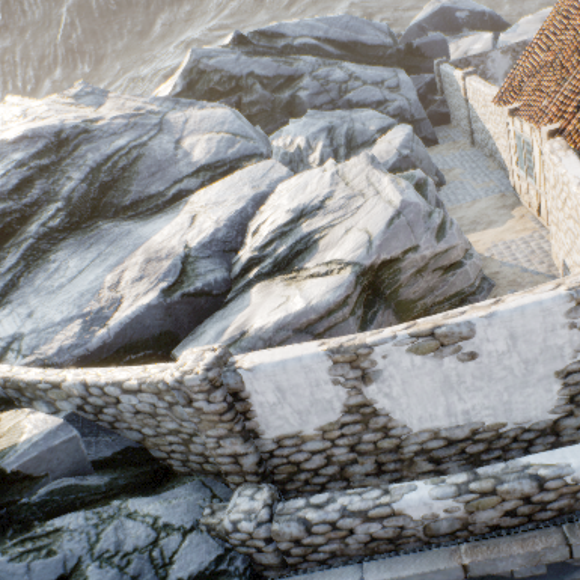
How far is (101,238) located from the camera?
14.1m

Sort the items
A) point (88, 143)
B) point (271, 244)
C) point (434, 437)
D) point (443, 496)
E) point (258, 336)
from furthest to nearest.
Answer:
1. point (88, 143)
2. point (271, 244)
3. point (258, 336)
4. point (434, 437)
5. point (443, 496)

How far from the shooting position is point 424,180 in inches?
494

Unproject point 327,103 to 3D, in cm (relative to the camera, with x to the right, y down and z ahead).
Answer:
(188, -885, 2274)

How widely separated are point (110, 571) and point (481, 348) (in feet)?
18.4

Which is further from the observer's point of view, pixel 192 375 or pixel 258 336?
pixel 258 336

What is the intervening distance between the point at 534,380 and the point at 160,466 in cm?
618

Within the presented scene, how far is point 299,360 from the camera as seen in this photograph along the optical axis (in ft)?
21.4

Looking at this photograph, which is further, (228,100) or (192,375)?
(228,100)

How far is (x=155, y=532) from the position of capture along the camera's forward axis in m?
7.17

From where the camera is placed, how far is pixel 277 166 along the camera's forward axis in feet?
50.9

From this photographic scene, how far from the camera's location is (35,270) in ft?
43.7

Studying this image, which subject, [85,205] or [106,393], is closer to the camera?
[106,393]

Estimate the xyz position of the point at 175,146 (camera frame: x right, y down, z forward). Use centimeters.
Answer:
(-389, -502, 1758)

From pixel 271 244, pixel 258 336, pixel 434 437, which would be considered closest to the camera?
pixel 434 437

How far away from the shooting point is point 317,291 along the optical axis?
9466 mm

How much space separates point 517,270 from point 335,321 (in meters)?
5.71

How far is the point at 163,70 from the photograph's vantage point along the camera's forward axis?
57947mm

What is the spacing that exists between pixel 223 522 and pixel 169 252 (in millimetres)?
6834

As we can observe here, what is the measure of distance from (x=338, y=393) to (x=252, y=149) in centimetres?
1213

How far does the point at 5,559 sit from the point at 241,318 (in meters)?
5.20

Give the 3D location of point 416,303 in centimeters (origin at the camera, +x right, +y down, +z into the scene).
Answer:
(283, 30, 1039)

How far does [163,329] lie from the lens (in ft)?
35.8
